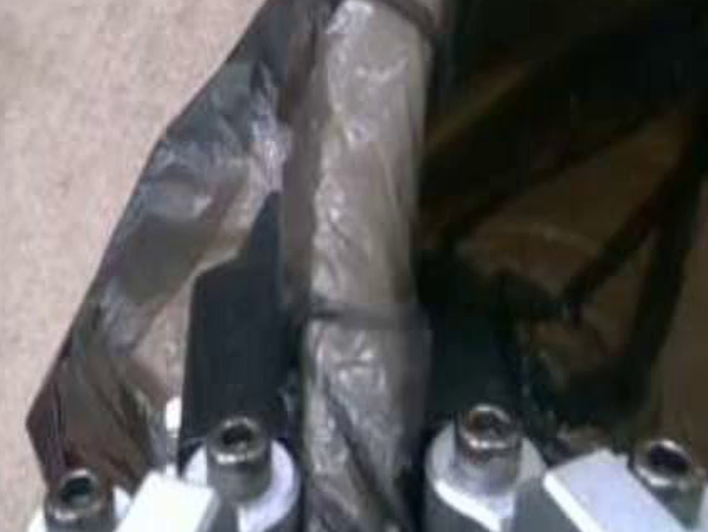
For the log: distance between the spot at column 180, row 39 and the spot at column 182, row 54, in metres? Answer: 0.019
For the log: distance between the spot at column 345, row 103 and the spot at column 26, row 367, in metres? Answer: 0.481
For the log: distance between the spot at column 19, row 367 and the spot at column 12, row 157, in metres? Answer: 0.172
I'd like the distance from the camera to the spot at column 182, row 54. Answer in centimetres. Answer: 72.0
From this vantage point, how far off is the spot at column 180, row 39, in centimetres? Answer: 73.3
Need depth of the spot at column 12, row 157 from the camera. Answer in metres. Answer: 0.651
